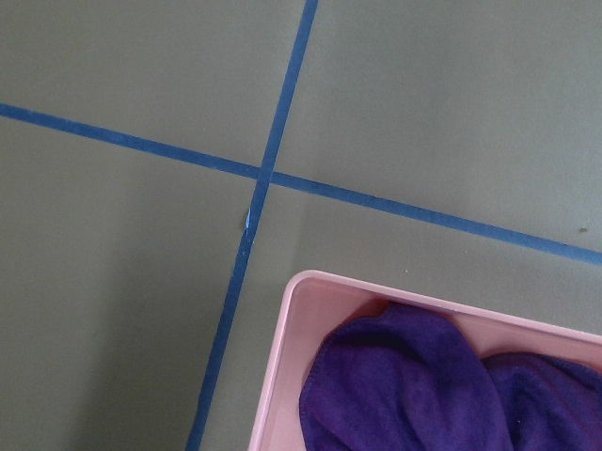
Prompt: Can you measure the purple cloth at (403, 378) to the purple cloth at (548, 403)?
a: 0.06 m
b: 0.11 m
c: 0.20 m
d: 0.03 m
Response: b: 0.11 m

